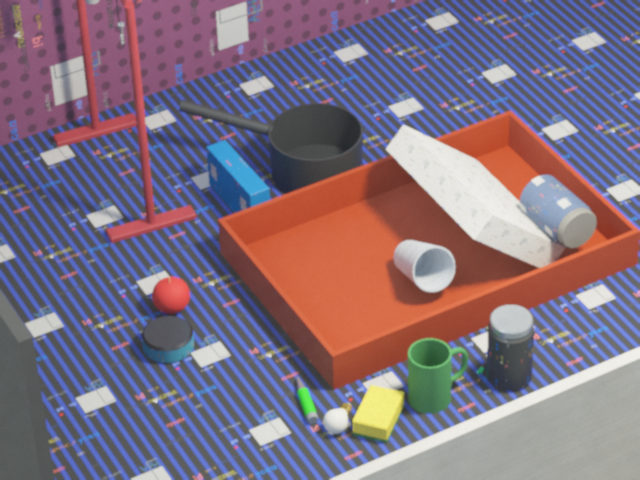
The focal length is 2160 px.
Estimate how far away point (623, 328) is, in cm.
358.5
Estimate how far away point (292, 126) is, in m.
3.942
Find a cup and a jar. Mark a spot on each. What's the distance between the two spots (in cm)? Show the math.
Cup: pixel (425, 264), depth: about 369.1 cm
Jar: pixel (558, 211), depth: about 362.2 cm
Difference in the image plane: about 23.7 cm
Depth difference = 369.1 - 362.2 = 6.9 cm
Distance = sqrt(difference in the image plane^2 + depth difference^2) = sqrt(23.7^2 + 6.9^2) = 24.7 cm
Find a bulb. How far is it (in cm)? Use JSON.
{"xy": [337, 419], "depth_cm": 339.2}
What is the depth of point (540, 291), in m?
3.615
